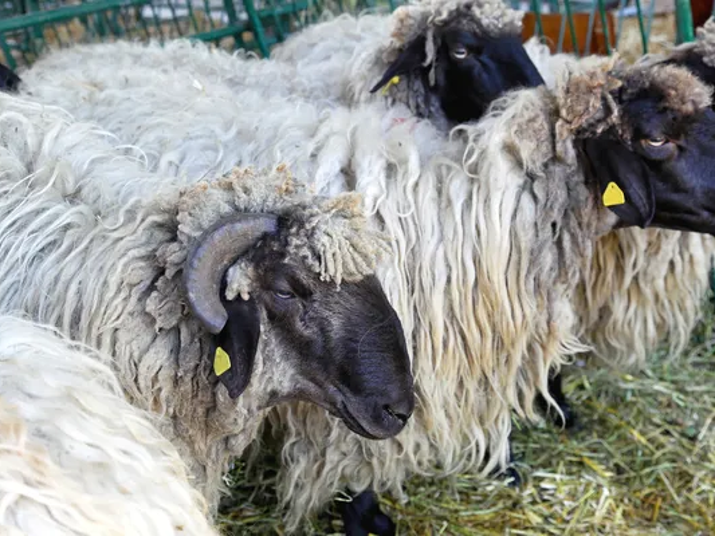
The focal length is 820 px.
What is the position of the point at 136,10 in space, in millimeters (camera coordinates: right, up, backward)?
(-1754, 2046, -6497)

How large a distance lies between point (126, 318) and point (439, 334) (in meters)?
1.03

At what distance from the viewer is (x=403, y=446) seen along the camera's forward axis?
2725mm

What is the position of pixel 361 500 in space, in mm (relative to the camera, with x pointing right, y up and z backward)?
(14, -817, -2891)

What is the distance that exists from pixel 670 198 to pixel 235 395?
1491mm

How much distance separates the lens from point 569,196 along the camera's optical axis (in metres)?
2.65

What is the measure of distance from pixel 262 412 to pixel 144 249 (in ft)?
1.83

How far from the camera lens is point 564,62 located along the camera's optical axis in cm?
320

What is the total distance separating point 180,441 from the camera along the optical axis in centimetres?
218

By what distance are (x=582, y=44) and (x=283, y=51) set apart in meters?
2.36

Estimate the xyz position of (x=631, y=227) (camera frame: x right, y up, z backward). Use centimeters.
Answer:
(96, 14, -292)

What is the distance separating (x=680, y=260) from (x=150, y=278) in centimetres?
211

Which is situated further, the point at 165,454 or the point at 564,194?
the point at 564,194

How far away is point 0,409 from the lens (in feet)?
4.69

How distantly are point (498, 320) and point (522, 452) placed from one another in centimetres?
91

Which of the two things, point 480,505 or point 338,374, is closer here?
point 338,374

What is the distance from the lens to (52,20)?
465 cm

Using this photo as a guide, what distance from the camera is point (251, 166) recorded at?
2041mm

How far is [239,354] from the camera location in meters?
1.93

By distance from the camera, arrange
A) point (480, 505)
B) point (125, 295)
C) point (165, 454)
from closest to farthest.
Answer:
point (165, 454)
point (125, 295)
point (480, 505)

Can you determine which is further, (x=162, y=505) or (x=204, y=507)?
(x=204, y=507)

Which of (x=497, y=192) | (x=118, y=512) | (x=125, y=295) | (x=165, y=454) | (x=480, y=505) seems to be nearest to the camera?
(x=118, y=512)

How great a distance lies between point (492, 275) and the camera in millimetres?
2620
